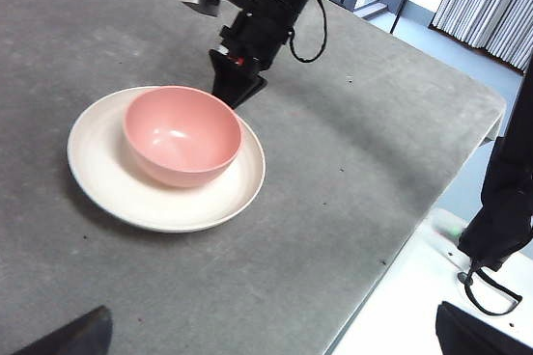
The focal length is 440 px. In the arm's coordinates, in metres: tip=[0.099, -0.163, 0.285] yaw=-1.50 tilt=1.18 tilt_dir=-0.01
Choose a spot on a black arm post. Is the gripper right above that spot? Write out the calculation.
Black arm post: pixel (530, 124)
Going straight down, the gripper lands: below the image
Error right in the image: about 0.281 m
Error up in the image: about 0.319 m
Image right, in the arm's axes = (cos(yaw), sin(yaw)) = (cos(-1.50), sin(-1.50)) = (0.071, -0.997)
Image up, in the arm's axes = (-sin(yaw), cos(yaw)) = (0.997, 0.071)
Move = error right * image right + error up * image up = 0.281 * (0.071, -0.997) + 0.319 * (0.997, 0.071) = (0.338, -0.258) m
New position = tip + move = (0.099, -0.163) + (0.338, -0.258) = (0.437, -0.421) m
Distance to move = sqrt(0.338^2 + (-0.258)^2) = 0.425 m
Lined up (within 0.02 m)? 0.425 >= 0.02, so no
